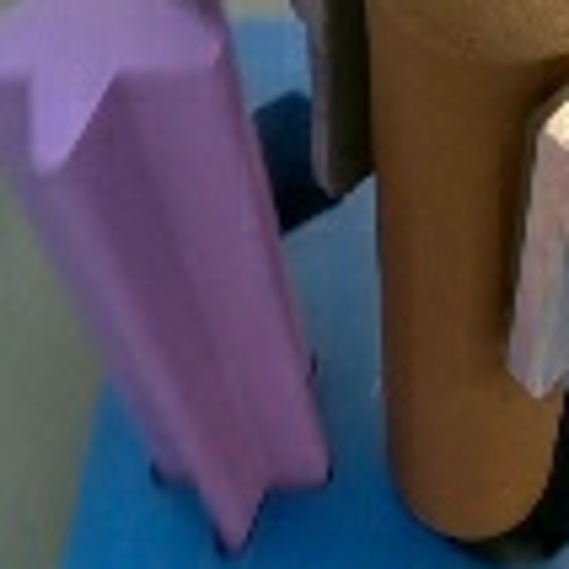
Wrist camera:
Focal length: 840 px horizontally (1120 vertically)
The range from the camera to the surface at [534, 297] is 0.134 m.
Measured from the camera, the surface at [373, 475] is 0.202 m away.
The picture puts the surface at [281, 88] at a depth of 0.268 m.
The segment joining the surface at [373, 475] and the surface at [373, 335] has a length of 0.031 m.
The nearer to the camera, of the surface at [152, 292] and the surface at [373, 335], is the surface at [152, 292].
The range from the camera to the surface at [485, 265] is 0.146 m.
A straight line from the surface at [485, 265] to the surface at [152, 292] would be 0.058 m long.
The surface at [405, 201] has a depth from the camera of 0.146 m.
